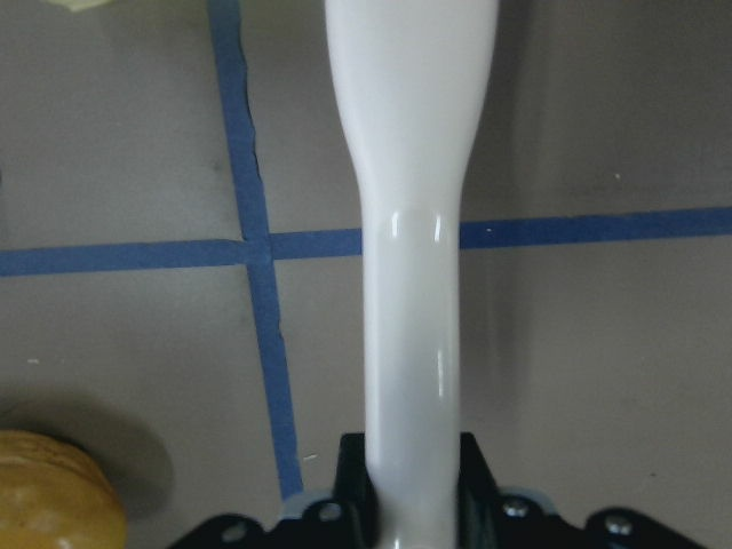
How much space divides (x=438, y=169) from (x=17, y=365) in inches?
7.42

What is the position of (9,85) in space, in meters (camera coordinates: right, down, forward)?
(-0.117, -0.060, 0.169)

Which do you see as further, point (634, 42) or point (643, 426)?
point (643, 426)

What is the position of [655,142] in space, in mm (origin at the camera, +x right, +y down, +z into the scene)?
(93, -42, 173)

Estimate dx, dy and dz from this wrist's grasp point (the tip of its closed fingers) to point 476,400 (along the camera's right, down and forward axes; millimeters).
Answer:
(30, -9, 50)

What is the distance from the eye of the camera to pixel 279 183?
0.588 feet

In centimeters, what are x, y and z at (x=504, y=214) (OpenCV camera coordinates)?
(4.6, -1.9, 18.2)

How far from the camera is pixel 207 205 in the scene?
0.18 meters

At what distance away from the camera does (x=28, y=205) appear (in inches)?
7.21

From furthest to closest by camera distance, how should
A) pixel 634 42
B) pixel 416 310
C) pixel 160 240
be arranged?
pixel 160 240
pixel 634 42
pixel 416 310

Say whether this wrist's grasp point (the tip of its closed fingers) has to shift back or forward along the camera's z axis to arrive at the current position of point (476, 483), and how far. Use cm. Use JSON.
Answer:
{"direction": "back", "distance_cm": 3.2}

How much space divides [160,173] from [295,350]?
80 mm

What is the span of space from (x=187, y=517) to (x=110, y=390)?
7.0cm

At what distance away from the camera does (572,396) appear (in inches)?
8.19

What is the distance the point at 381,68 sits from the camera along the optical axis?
0.11 m

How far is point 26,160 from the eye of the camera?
0.18 m

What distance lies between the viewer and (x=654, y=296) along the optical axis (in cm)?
19.3

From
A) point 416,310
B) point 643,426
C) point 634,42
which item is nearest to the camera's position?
point 416,310

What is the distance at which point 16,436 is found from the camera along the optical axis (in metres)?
0.21

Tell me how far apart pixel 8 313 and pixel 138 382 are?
0.177 feet

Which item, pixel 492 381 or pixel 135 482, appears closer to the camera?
pixel 492 381

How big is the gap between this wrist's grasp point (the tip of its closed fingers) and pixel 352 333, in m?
0.06

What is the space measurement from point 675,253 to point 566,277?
0.04 metres

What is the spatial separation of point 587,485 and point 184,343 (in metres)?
0.18

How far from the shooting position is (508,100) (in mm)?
169

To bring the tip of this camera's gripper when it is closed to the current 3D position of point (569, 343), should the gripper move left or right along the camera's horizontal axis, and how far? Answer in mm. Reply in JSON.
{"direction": "right", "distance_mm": 63}
